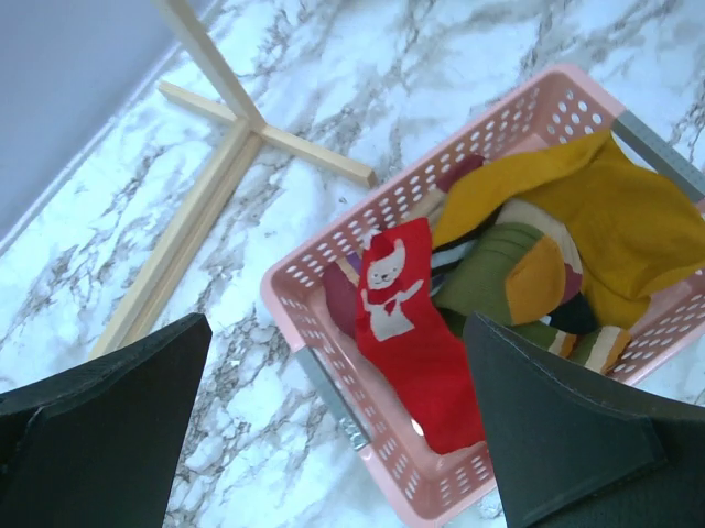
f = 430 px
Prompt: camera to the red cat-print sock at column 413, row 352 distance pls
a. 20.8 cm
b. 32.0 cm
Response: b.

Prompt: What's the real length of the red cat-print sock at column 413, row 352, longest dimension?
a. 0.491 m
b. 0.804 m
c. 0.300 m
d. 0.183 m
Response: d.

